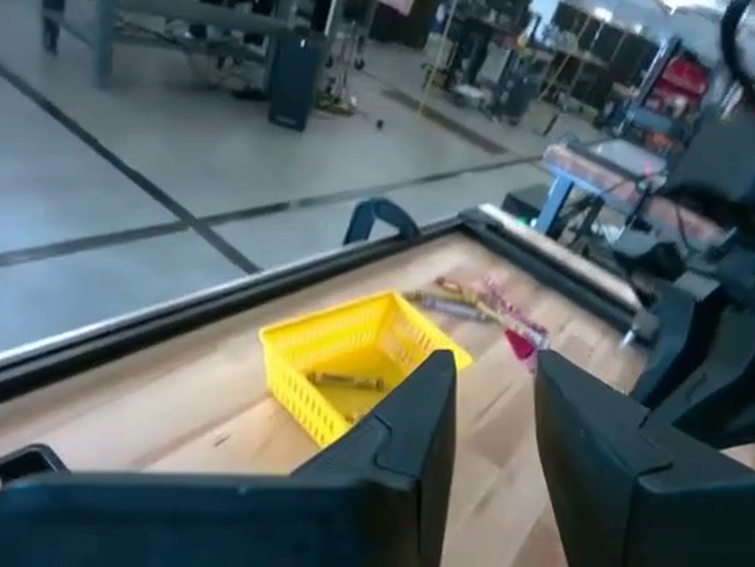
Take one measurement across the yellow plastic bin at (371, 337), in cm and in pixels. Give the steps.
Physical span ≈ 15.0 cm
Edges: (276, 397), (421, 315)
Span in pixels = √((421 − 276)² + (397 − 315)²) = 167 px
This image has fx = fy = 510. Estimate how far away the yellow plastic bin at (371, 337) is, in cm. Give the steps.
Distance = focal length × physical span ÷ span in pixels = 510 × 15.0 ÷ 167 = 45.8 cm
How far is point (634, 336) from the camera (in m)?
0.73
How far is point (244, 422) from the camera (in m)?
0.38
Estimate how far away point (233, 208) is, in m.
2.39
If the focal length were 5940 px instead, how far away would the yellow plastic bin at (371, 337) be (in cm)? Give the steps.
Distance = focal length × physical span ÷ span in pixels = 5940 × 15.0 ÷ 167 = 533.5 cm
